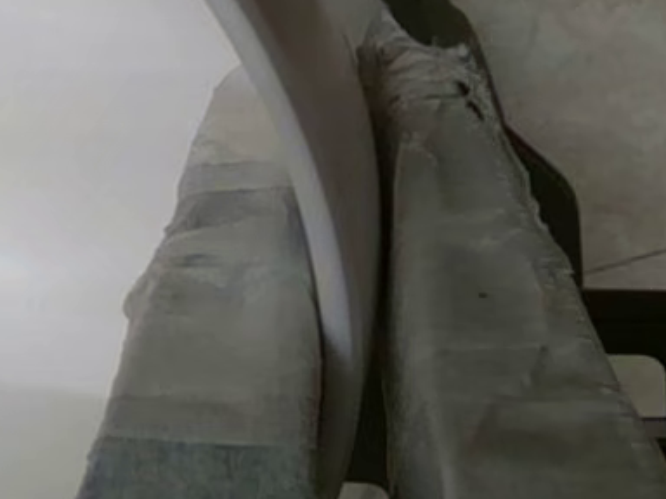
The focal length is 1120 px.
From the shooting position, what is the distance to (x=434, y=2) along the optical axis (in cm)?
57.1

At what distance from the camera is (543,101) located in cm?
77.4

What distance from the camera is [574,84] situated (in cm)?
76.3

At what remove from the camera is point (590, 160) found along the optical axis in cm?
78.6

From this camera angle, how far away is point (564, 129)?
77.9 centimetres
